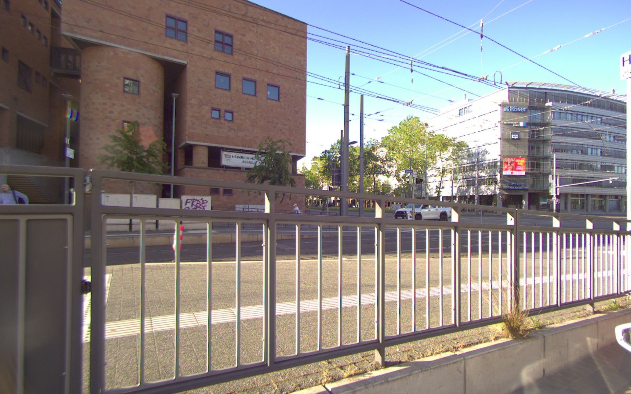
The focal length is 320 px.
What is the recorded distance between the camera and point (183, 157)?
36251 mm

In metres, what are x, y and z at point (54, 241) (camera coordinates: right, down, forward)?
(-7.23, 1.11, 8.88)

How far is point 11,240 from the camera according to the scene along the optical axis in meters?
8.41

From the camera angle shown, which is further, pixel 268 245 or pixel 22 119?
pixel 22 119

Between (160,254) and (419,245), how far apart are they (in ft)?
25.6

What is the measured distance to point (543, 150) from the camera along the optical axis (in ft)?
220

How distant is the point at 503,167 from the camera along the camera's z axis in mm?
65162

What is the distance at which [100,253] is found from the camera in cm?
821

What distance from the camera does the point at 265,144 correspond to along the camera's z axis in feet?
85.8

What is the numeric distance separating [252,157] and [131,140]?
12.0 meters

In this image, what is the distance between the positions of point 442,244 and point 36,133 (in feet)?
130

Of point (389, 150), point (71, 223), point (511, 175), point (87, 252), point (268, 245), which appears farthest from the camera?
point (511, 175)

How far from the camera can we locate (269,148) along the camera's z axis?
90.0 ft

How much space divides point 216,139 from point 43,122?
17.5 m

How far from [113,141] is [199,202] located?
1646cm

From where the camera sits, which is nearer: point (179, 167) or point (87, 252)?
point (87, 252)

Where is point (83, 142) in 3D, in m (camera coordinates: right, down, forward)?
(-18.15, -4.26, 25.07)

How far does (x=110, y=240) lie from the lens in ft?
31.2

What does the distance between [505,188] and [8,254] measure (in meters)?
74.4

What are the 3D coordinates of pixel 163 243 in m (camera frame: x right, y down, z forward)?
(-4.87, 1.33, 10.17)

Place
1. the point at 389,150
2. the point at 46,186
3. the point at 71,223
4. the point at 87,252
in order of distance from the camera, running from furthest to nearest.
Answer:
the point at 389,150, the point at 46,186, the point at 71,223, the point at 87,252

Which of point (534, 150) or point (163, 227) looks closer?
point (163, 227)

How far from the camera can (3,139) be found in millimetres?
25653
